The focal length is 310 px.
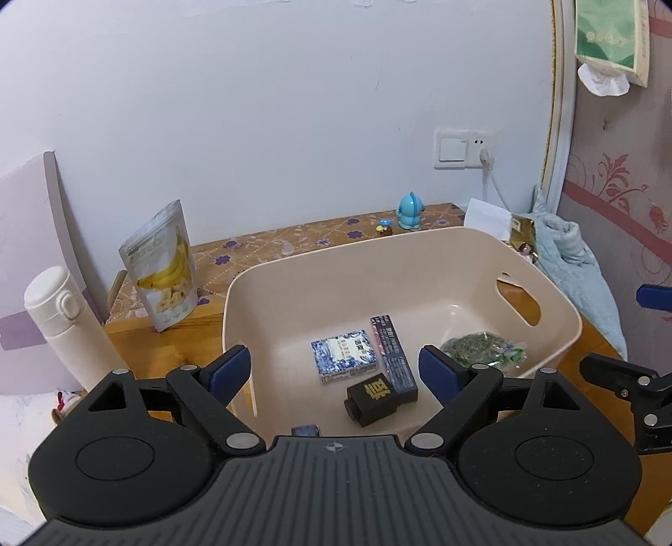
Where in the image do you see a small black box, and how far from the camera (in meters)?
(374, 399), 0.272 meters

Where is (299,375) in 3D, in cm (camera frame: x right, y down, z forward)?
(-3.9, 11.3, 33.8)

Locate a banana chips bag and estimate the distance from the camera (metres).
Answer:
[162, 265], 0.376 metres

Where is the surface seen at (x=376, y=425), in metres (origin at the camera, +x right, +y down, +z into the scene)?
(0.042, 0.148, 0.280)

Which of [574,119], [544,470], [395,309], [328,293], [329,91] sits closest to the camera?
[544,470]

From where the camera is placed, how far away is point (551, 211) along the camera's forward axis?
758 millimetres

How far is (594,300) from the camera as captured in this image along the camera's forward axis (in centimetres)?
46.2

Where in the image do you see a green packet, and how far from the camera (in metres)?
[483, 349], 0.276 metres

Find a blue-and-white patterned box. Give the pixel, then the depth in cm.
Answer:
(343,361), 32.4 cm

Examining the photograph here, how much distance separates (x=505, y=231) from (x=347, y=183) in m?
0.326

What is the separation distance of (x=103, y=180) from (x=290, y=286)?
469 millimetres

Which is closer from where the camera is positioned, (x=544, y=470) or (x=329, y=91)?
(x=544, y=470)

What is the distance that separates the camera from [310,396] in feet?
1.034

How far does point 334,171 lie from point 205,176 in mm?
252

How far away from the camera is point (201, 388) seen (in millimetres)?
83

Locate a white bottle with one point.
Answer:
(63, 328)

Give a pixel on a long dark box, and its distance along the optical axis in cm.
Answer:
(393, 353), 32.7 cm

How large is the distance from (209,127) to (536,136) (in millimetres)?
803

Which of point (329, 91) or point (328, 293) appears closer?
point (328, 293)

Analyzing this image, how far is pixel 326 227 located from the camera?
62.2 cm

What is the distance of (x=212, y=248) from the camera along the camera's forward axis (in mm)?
585

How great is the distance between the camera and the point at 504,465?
47 millimetres

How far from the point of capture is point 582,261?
56.7 centimetres
